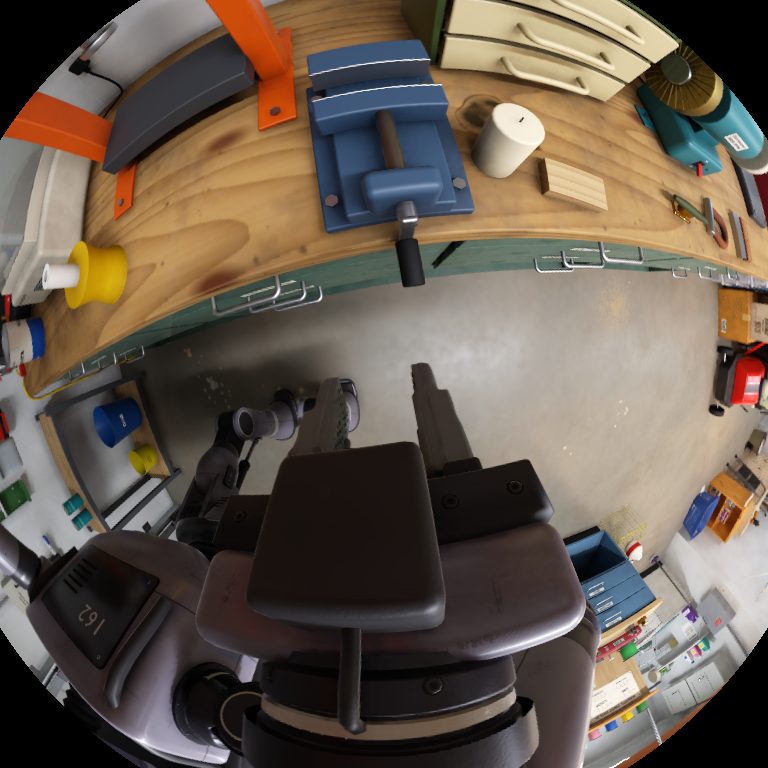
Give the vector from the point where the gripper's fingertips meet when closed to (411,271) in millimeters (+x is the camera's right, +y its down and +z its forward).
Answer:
(28, -106, 76)

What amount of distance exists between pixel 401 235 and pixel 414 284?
0.047 meters

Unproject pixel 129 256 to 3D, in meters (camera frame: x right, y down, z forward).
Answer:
(-0.373, -0.187, 0.246)

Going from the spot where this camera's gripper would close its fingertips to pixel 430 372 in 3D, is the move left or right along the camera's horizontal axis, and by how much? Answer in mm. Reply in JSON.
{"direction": "right", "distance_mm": 27}

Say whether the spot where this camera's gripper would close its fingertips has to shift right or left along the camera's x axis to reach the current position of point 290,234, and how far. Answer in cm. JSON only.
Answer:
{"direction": "left", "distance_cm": 9.5}

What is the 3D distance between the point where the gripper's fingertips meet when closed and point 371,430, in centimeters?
112.6

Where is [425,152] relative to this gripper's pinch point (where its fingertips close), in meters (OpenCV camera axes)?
(0.041, -0.215, 0.027)

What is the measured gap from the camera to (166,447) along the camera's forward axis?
1.358 metres

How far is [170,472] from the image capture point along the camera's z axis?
1.298m

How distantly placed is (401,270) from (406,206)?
0.069 metres

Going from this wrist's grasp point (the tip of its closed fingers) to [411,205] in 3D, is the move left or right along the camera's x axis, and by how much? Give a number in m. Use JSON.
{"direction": "right", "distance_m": 0.024}

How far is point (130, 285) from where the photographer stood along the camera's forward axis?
25.8 cm

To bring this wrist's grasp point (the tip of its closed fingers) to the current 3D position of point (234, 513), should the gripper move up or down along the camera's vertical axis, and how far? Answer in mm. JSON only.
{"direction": "down", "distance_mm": 36}

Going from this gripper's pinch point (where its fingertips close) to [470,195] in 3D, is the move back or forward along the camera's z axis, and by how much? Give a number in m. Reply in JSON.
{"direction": "forward", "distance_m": 0.060}

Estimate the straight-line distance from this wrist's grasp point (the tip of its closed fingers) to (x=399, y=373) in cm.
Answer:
103.1

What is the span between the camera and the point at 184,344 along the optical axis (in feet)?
3.851

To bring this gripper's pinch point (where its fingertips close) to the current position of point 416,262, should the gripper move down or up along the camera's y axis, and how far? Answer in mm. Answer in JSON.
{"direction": "up", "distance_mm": 115}

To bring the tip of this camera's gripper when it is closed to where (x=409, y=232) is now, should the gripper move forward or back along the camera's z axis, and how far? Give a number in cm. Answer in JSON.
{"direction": "forward", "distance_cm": 4.8}

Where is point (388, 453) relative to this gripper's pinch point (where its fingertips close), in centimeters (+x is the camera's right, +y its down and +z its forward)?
(0.4, 1.0, -10.5)
